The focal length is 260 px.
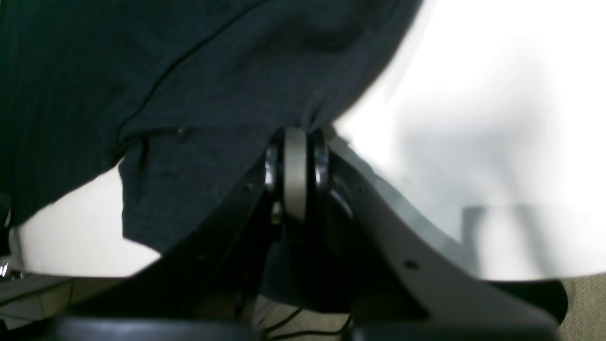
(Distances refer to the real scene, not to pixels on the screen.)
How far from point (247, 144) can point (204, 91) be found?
0.044m

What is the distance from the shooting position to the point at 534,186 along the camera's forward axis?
9.8cm

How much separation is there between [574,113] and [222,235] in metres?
0.124

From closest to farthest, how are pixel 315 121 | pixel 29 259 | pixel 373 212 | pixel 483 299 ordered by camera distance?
pixel 483 299
pixel 373 212
pixel 315 121
pixel 29 259

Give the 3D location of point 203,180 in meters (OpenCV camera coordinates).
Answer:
(-0.063, 0.006, 0.165)

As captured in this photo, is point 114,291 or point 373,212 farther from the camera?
point 373,212

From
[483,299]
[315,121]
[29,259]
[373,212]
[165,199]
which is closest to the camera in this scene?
[483,299]

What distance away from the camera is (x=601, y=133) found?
0.088 meters

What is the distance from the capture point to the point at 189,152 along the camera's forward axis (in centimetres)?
16.7

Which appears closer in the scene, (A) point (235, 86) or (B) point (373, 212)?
(B) point (373, 212)

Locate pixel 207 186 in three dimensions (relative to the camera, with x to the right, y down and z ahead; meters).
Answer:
(-0.061, 0.010, 0.164)

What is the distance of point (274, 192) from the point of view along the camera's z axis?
0.091 meters

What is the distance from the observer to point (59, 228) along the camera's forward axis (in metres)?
0.275

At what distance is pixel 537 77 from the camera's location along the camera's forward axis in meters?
0.093

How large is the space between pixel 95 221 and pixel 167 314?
26.1cm

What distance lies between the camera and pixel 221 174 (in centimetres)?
15.8

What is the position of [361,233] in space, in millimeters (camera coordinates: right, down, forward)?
(15, 16, 68)

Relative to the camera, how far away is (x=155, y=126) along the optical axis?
17.3cm

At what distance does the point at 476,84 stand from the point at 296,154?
0.077 m

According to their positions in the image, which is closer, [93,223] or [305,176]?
[305,176]

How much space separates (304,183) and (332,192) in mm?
11

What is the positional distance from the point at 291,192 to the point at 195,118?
10.0 cm

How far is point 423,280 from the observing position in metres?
0.051
